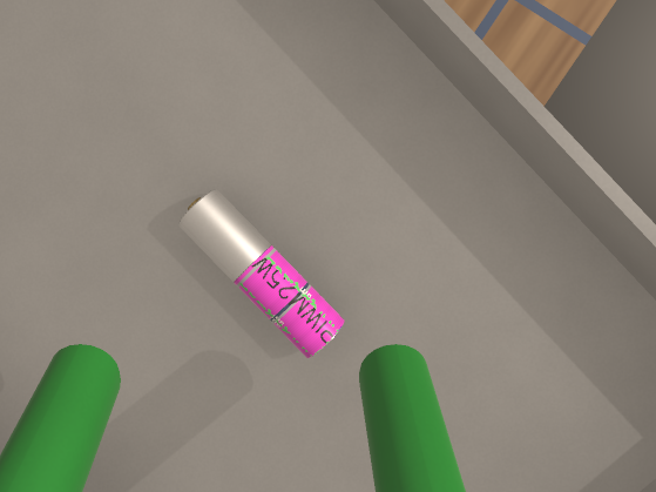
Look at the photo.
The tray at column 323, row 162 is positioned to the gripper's right.
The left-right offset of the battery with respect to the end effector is 0.003 m to the right.
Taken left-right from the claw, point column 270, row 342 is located 0.005 m to the right.
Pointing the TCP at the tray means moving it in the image up.
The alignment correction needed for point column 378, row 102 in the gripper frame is 0.035 m to the right and 0.039 m up.
